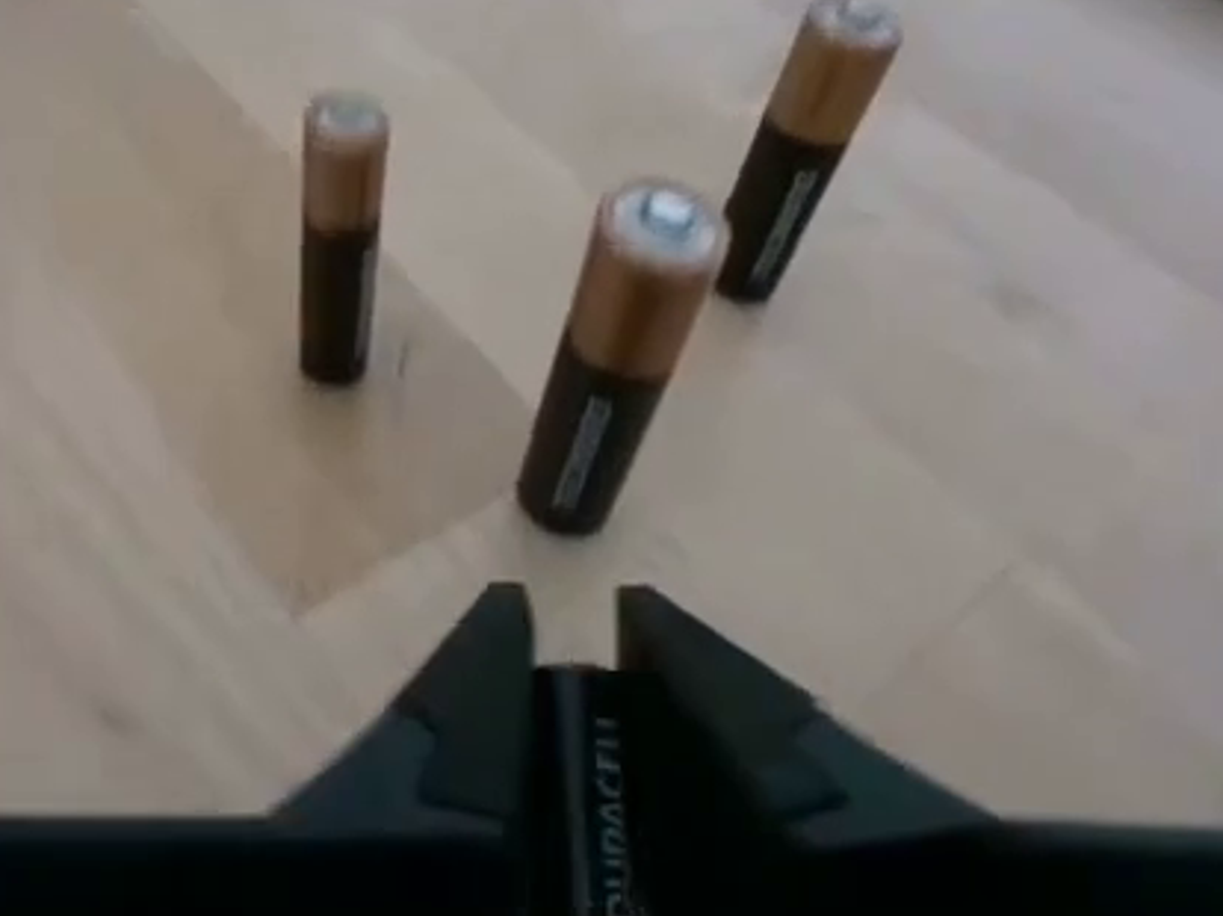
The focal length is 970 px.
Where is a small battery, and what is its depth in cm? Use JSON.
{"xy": [843, 51], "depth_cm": 12.9}
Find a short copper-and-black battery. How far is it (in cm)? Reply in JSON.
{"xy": [660, 237], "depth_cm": 9.4}
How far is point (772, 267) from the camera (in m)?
0.158
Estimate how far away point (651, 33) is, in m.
0.216
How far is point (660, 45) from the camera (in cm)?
21.3
